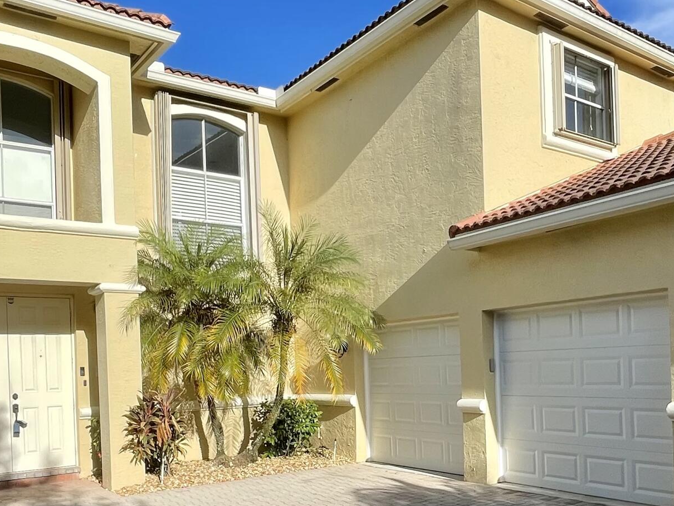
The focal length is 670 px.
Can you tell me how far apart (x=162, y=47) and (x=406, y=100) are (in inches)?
157

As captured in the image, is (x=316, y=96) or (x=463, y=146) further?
(x=316, y=96)

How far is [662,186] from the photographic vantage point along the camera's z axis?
7.35 metres

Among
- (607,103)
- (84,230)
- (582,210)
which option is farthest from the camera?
(607,103)

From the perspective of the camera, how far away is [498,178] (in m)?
10.4

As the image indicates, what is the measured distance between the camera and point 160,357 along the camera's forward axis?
35.2 ft

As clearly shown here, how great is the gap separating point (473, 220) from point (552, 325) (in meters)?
1.90

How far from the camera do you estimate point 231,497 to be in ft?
30.0

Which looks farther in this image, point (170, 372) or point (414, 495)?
point (170, 372)

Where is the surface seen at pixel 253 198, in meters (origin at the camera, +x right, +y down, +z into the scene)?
(-1.61, -0.99, 13.94)

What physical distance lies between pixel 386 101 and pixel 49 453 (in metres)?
8.36

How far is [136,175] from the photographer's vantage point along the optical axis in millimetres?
12569

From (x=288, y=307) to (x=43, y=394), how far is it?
4.30m

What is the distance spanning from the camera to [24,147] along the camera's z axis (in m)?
11.3

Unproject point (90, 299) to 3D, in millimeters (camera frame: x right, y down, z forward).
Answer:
(-4038, 852, 11444)

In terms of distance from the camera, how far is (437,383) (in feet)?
35.4

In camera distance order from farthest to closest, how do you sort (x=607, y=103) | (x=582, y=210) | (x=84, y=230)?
(x=607, y=103), (x=84, y=230), (x=582, y=210)

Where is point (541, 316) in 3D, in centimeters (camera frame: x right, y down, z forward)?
(291, 93, 926)

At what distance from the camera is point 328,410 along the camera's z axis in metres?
12.7

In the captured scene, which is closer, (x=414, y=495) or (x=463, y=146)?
(x=414, y=495)

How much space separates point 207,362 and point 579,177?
6.67 metres

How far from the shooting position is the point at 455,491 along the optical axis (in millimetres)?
9104

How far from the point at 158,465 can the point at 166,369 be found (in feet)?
5.02
